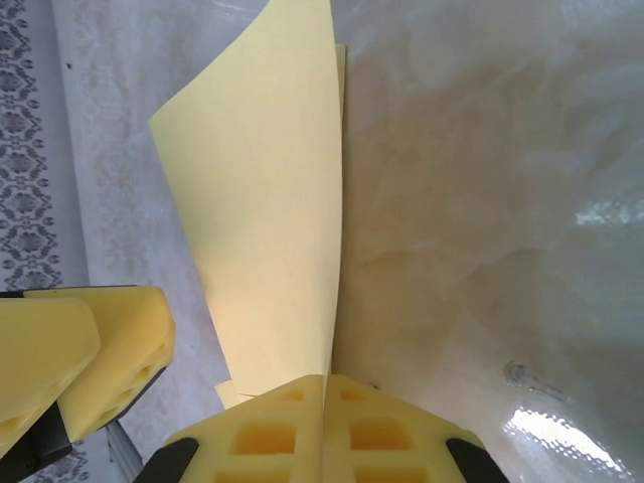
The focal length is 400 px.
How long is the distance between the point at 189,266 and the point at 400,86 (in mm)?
190

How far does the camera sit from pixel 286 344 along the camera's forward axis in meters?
0.172

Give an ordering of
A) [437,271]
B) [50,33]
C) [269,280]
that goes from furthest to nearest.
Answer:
[50,33] > [269,280] > [437,271]

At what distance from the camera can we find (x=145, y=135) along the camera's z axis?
0.300 m

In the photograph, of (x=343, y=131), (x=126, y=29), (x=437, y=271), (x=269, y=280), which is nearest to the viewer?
(x=437, y=271)

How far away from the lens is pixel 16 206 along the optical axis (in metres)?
0.569

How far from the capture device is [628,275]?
2.96 inches

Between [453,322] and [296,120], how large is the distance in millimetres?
91

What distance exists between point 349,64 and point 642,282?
9.8 centimetres

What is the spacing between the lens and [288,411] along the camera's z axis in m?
0.073

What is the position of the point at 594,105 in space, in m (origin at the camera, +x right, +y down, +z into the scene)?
(0.053, -0.027, 0.076)

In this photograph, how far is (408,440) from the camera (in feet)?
0.218

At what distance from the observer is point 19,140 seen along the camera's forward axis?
56.9 centimetres

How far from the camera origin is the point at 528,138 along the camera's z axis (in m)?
0.086

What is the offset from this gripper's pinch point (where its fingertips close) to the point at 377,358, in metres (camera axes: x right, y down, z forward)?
(0.018, 0.002, 0.038)

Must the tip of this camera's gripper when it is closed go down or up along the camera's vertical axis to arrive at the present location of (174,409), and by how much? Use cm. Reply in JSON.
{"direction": "down", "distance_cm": 9.8}

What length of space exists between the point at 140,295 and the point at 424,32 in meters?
0.115

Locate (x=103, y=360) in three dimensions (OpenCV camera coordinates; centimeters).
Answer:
(-6.7, 3.5, 12.0)

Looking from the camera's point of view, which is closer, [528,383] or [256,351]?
[528,383]

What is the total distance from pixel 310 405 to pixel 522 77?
8.2 centimetres

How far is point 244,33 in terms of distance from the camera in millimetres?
163

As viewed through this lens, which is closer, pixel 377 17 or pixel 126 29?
pixel 377 17

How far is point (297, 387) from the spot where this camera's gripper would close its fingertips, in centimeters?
1.4

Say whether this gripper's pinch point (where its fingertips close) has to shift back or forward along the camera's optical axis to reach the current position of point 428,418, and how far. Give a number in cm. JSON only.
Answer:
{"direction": "back", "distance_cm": 2.4}

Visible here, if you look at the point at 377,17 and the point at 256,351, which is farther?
the point at 256,351

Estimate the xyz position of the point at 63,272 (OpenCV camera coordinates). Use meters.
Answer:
(-0.396, 0.041, 0.600)

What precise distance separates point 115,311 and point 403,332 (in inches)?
3.52
